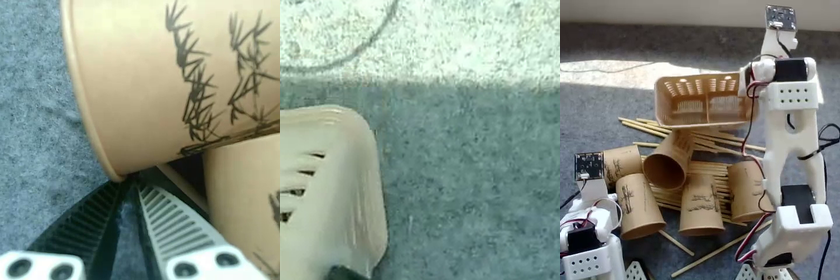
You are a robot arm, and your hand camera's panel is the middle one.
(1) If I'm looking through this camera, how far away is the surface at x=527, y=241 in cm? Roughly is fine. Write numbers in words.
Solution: twenty-six centimetres
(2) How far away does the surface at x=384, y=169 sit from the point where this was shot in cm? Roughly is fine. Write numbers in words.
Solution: twenty-six centimetres
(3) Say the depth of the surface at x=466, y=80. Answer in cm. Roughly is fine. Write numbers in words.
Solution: twenty-seven centimetres
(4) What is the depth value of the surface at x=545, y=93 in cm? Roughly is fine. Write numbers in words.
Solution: twenty-seven centimetres
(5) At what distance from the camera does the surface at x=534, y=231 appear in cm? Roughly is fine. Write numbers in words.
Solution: twenty-six centimetres
